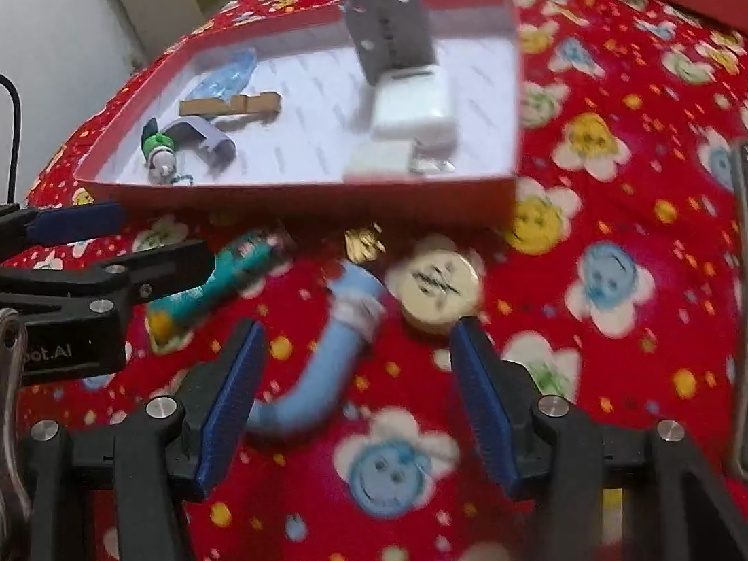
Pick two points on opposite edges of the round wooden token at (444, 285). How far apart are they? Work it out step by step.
Real size ≈ 3.1 cm
Endpoints: (403, 315), (472, 266)
Size in the image = √((472 − 403)² + (315 − 266)²) = 85 px
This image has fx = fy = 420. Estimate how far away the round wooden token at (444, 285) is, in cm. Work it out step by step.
Depth = focal length × real size ÷ size in the image = 420 × 3.1 ÷ 85 = 15.3 cm
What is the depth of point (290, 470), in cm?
13.1
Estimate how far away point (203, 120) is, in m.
0.260
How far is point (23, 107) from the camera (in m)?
1.027
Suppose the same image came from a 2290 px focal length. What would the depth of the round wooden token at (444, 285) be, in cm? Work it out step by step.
Depth = focal length × real size ÷ size in the image = 2290 × 3.1 ÷ 85 = 83.5 cm
